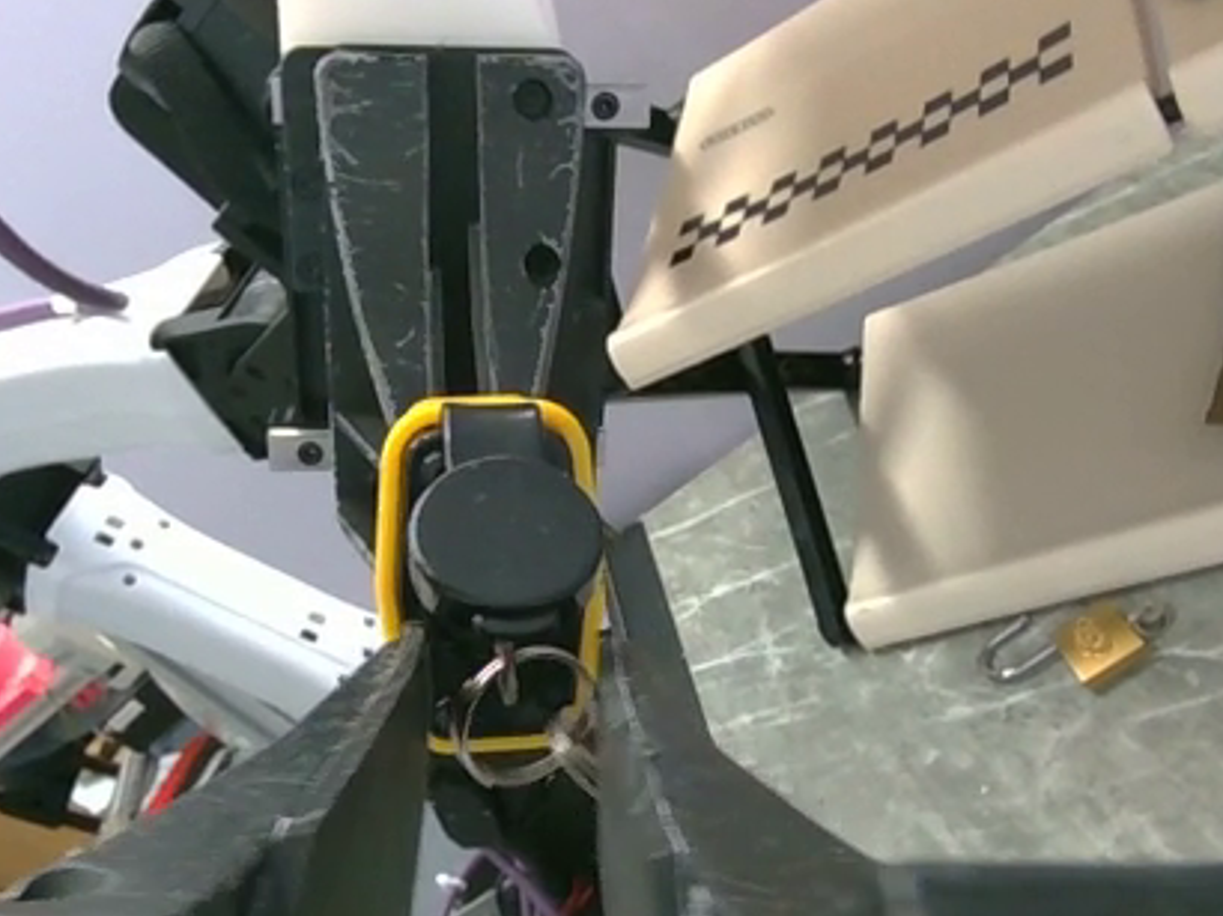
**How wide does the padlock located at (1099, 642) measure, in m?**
0.034 meters

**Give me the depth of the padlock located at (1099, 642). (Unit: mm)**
517 millimeters

